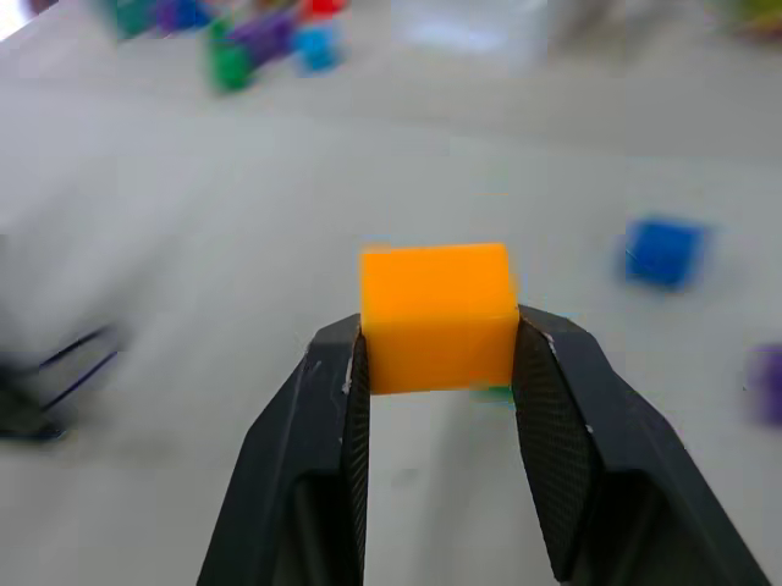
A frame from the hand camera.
Judging by the image, how wide do you think the yellow-orange block at (436, 315) is? (in millimetres)
29 mm.

For this photo, is the yellow-orange block at (436, 315) or the purple block at (770, 379) closer to the camera?
The yellow-orange block.

